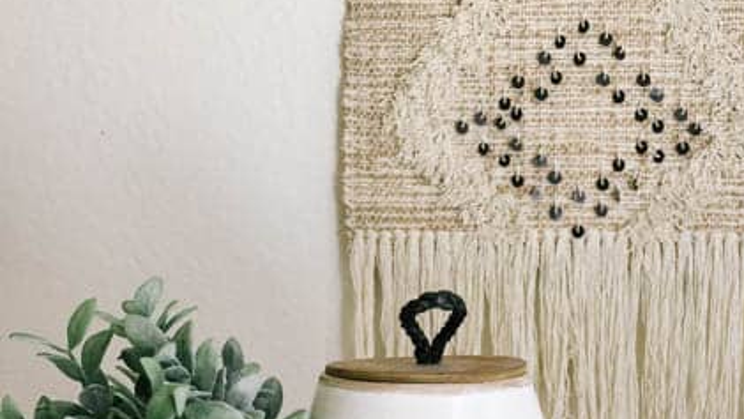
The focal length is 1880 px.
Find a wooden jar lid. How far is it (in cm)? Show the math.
Location: (428, 372)
Edges: (324, 372), (525, 370)
Apparent size = √((525 - 324)² + (372 - 370)²) = 201 px
Actual size ≈ 9.7 cm
Depth = focal length × actual size / apparent size = 1880 × 9.7 / 201 = 90.7 cm
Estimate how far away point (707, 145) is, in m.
1.32
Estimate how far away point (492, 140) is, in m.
1.34
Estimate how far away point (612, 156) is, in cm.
132.8
